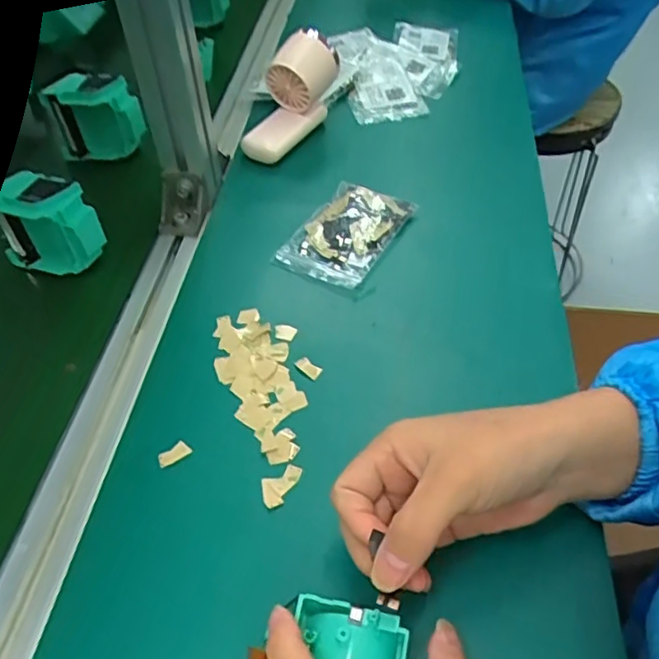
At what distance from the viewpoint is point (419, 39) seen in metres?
0.682

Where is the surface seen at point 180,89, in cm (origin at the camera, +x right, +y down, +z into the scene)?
(-11.2, -18.1, 46.5)

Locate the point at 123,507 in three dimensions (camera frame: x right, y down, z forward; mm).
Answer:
(-124, 107, 372)

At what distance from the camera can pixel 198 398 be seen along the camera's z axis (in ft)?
1.377

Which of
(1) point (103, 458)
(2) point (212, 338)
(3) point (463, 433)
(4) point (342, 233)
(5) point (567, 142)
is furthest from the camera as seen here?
(5) point (567, 142)

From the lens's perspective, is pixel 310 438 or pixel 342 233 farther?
pixel 342 233

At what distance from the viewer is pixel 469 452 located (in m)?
0.295

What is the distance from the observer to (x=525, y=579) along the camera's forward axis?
0.337 metres

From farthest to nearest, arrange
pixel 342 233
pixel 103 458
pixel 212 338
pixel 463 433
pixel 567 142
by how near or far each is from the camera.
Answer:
1. pixel 567 142
2. pixel 342 233
3. pixel 212 338
4. pixel 103 458
5. pixel 463 433

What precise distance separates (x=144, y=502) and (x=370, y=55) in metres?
0.522

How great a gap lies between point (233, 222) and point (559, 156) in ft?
2.504

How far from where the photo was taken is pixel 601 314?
39.07 inches

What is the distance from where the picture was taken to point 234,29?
789mm

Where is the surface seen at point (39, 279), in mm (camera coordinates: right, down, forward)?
(-243, -42, 517)

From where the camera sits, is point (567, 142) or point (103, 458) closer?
point (103, 458)

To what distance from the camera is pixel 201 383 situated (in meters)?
0.428

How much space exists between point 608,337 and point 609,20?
0.467 metres

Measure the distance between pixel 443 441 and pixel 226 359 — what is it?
0.189 metres

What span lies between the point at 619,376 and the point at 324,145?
1.233 feet

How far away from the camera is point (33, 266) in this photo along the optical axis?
51.3 cm

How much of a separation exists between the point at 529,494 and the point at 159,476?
21.9 cm

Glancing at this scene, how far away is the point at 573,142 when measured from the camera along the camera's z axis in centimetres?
105.5

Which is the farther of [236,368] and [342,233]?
[342,233]
